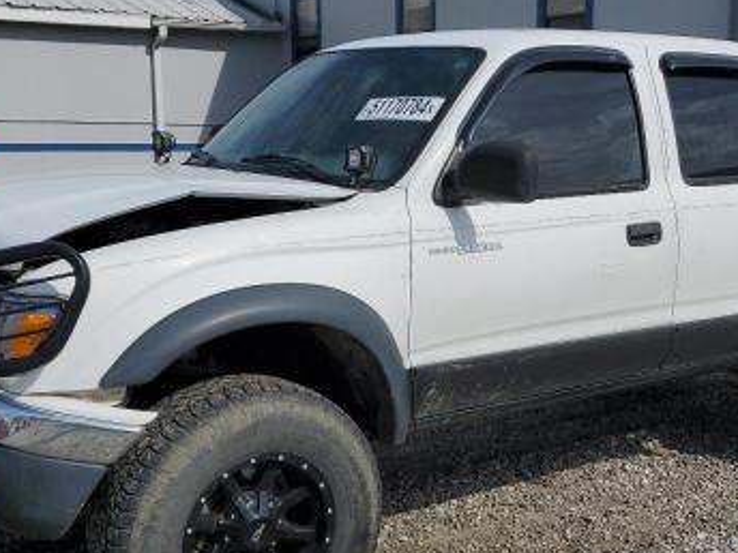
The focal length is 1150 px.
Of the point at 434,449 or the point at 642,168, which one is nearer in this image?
the point at 642,168

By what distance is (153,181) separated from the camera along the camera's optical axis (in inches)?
145

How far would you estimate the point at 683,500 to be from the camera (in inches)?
192

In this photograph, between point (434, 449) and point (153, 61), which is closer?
point (434, 449)

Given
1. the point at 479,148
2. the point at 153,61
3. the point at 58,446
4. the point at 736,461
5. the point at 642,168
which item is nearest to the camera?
the point at 58,446

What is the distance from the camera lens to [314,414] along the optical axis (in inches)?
135

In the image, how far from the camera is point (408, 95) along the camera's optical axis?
13.7 feet

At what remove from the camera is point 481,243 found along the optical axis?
3.90 metres

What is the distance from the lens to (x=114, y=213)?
334cm

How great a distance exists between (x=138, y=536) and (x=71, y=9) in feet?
53.0

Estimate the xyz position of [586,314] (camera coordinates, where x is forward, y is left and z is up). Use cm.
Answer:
(421, -81, -14)

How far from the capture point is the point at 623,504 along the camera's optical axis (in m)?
4.83

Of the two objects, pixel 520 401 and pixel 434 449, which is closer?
pixel 520 401

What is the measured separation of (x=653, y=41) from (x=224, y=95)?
15872 mm

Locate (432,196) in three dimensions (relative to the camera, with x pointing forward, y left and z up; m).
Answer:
(3.82, -0.21, 0.27)

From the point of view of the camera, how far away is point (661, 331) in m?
4.48

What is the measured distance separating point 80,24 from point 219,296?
1583 centimetres

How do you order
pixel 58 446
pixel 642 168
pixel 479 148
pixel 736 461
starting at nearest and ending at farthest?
pixel 58 446
pixel 479 148
pixel 642 168
pixel 736 461

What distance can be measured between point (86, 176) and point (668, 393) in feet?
12.6

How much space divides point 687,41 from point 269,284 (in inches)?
94.2

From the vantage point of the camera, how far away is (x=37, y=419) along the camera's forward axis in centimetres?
310

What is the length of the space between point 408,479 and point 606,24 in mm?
9515

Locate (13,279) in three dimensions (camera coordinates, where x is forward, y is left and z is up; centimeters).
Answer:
(326, 99, -1)
